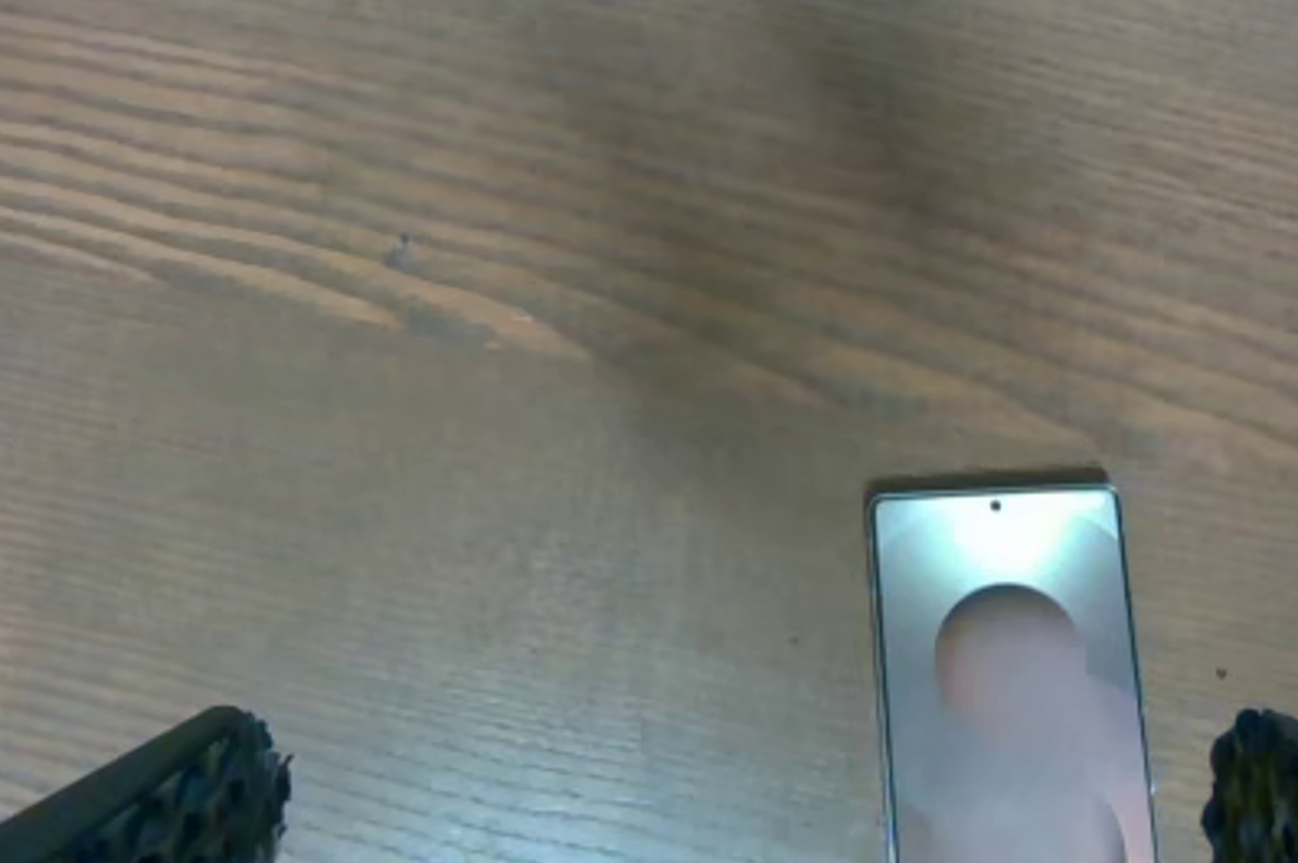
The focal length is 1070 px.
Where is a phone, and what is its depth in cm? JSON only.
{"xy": [1018, 773], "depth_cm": 30.4}
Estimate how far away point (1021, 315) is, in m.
0.343
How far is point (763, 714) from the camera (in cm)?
31.2
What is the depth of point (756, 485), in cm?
32.6
